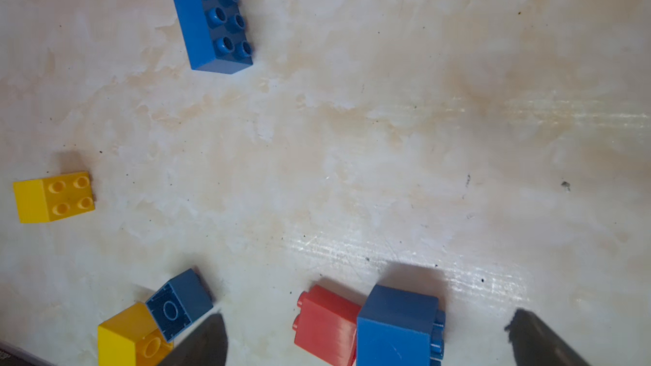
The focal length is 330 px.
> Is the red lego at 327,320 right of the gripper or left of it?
Left
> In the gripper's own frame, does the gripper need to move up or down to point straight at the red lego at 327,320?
Down
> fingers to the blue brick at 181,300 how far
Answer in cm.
18.6 cm
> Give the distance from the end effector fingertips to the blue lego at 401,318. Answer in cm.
8.3 cm
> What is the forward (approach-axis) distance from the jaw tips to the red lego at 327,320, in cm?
6.8 cm
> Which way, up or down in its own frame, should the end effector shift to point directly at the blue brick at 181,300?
Down
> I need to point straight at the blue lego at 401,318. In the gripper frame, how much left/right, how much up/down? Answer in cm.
1.9 cm to the right, then 6.3 cm down
